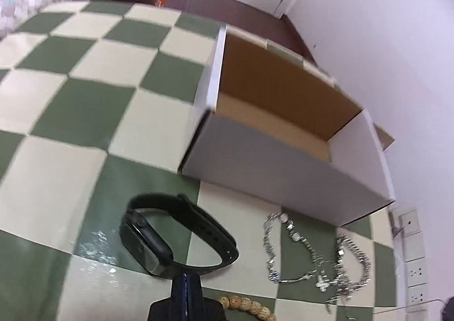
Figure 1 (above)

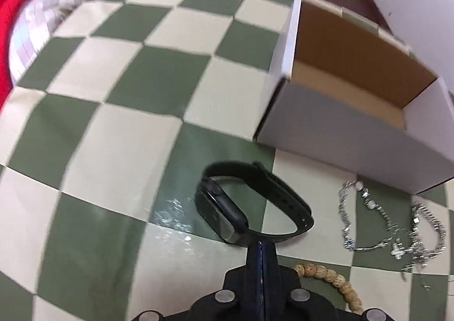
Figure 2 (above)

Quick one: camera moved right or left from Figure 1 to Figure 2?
Left.
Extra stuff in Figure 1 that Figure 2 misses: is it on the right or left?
Right.
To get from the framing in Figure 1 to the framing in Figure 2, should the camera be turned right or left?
Left.
